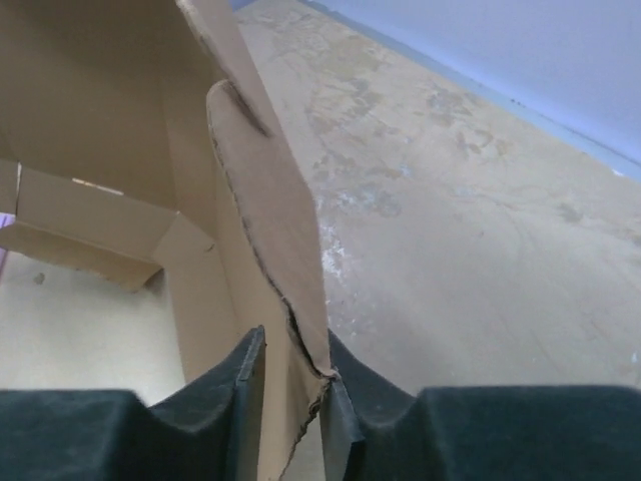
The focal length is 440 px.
how far pixel (51, 109) from pixel (117, 332)
Report lengths in centimetres. Round it. Tell me briefly. I'd say 21 cm.
How much is the distance from pixel (425, 278) to pixel (408, 355)? Report lengths in centimetres. Round it. Tell me briefly. 7 cm
distance camera pixel (100, 110)
Report lengths in centimetres. Round it. Tell me briefly. Close to 35 cm.
Find the depth of pixel (408, 355). Report lengths in centimetres. Round it. Tell me briefly. Depth: 35 cm.
